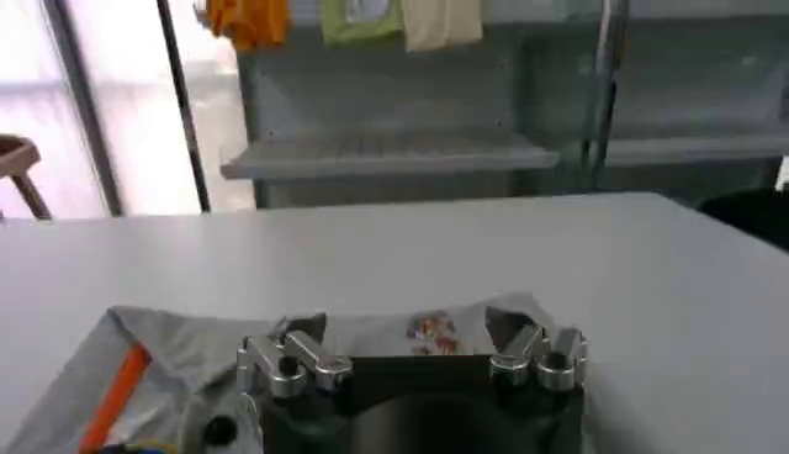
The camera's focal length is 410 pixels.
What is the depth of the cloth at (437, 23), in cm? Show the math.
True size ≈ 18.6 cm
Endpoints: (404, 26), (481, 20)
Size in the image = √((481 − 404)² + (26 − 20)²) = 77 px
Distance = focal length × true size / size in the image = 410 × 18.6 / 77 = 99.0 cm
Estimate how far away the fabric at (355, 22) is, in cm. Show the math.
True size ≈ 18.7 cm
Endpoints: (322, 22), (402, 22)
Size in the image = 402 − 322 = 80 px
Distance = focal length × true size / size in the image = 410 × 18.7 / 80 = 95.8 cm
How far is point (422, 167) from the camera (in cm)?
108.5
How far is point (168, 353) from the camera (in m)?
0.280
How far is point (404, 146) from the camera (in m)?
1.212
